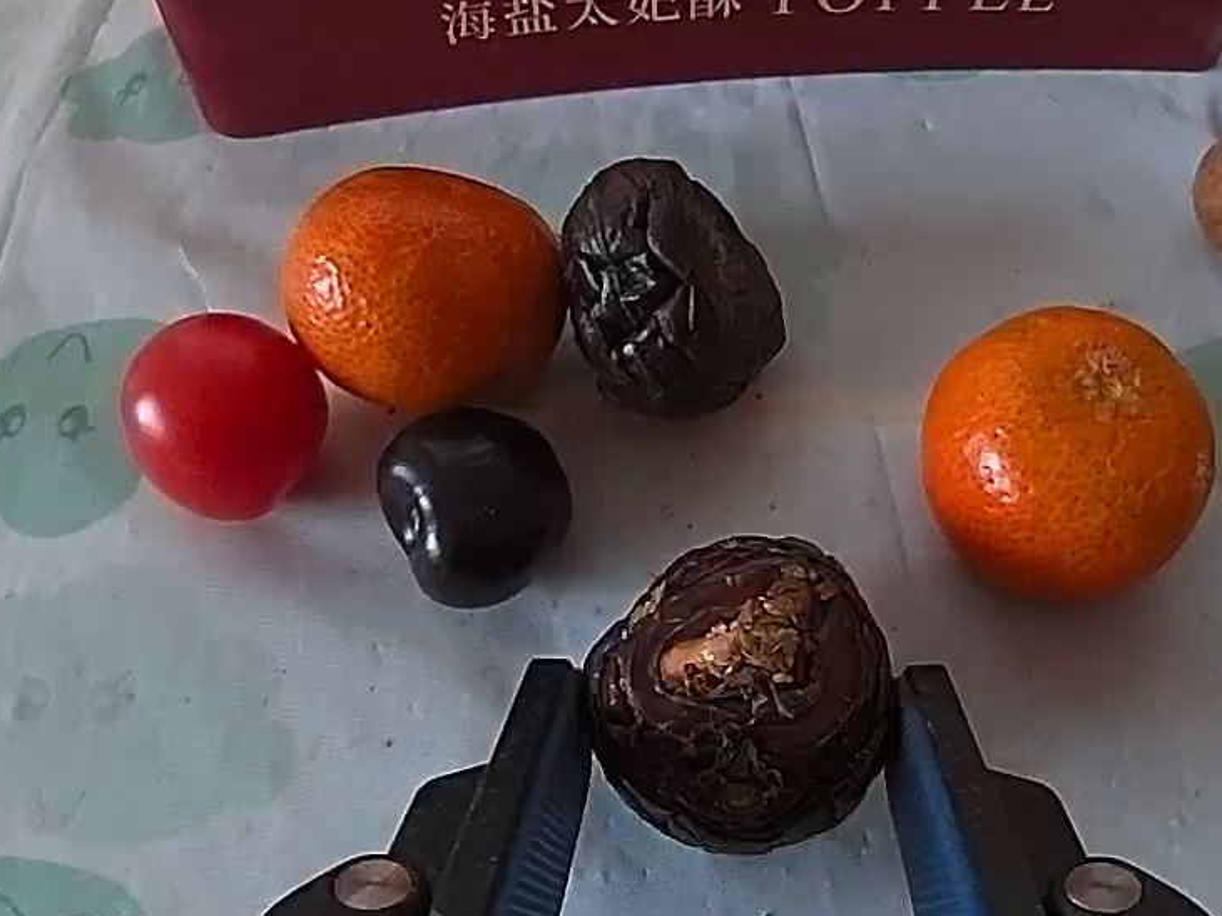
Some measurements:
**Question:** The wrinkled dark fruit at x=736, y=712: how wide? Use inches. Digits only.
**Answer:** 1.3

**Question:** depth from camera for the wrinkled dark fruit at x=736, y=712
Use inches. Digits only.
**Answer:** 4.2

